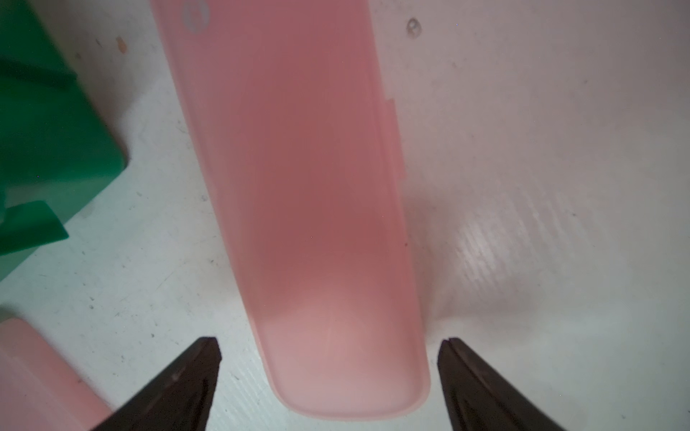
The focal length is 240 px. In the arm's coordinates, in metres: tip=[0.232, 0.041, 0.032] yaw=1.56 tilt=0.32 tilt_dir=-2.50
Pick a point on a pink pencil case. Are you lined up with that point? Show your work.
Pink pencil case: pixel (317, 205)
Where the gripper would land: (348, 311)
Gap right in the image ~ -0.016 m
Gap up in the image ~ 0.051 m
Image right, in the arm's axes = (cos(yaw), sin(yaw)) = (cos(1.56), sin(1.56)) = (0.011, 1.000)
Image up, in the arm's axes = (-sin(yaw), cos(yaw)) = (-1.000, 0.011)
Move = gap right * image right + gap up * image up = -0.016 * (0.011, 1.000) + 0.051 * (-1.000, 0.011) = (-0.051, -0.015) m
Target = tip + move = (0.232, 0.041) + (-0.051, -0.015) = (0.181, 0.026) m
Distance to move = sqrt((-0.051)**2 + (-0.015)**2) = 0.053 m
Lined up (within 0.02 m)? 0.053 >= 0.02, so no
